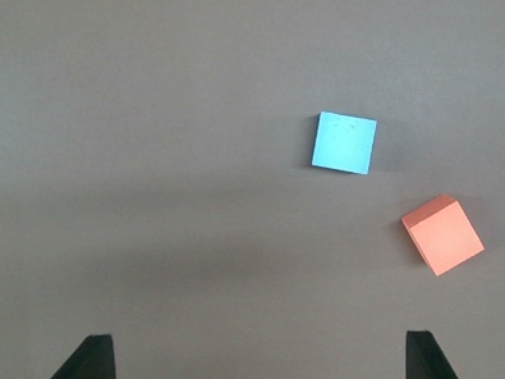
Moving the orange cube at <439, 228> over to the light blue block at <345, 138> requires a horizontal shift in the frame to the left.
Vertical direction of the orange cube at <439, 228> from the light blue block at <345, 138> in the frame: down
